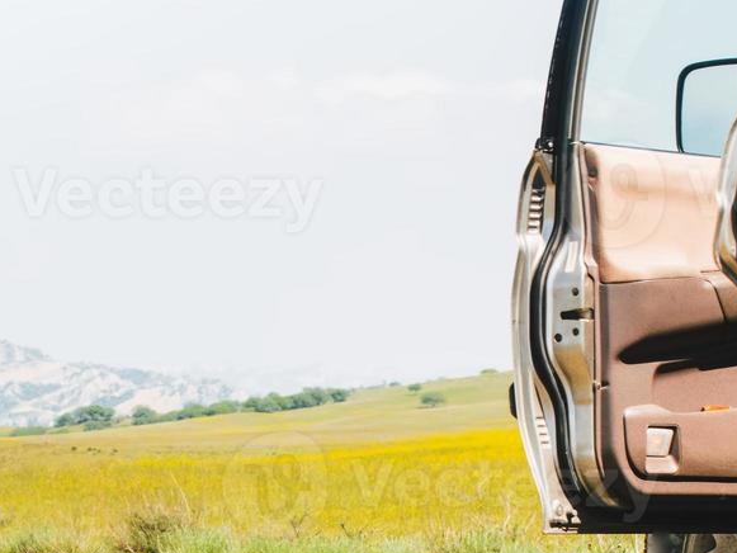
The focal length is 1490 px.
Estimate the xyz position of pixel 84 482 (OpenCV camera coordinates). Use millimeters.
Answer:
(-8600, 6233, 45130)

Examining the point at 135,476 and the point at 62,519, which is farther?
the point at 135,476

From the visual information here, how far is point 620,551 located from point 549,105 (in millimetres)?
6836

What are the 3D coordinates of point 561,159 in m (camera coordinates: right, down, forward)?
(0.66, -0.40, 5.06)

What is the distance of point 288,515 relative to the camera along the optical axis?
23266 millimetres

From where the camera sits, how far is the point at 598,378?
15.6 feet

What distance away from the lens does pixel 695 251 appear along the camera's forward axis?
5.18 m

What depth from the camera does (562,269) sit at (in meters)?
4.95

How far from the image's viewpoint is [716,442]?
473 cm

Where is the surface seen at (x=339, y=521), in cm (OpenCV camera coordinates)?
(-42, 353, 2150)

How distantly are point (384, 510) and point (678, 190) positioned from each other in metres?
19.6

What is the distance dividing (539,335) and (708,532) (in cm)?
83

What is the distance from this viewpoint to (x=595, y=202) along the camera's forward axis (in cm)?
505

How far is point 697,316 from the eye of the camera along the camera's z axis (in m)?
4.90

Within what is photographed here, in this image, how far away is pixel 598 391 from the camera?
4.74 m

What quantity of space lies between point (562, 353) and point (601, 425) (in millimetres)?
285

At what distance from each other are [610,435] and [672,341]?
0.41 meters

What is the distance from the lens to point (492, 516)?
19.5 m

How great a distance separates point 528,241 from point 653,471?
2.98ft
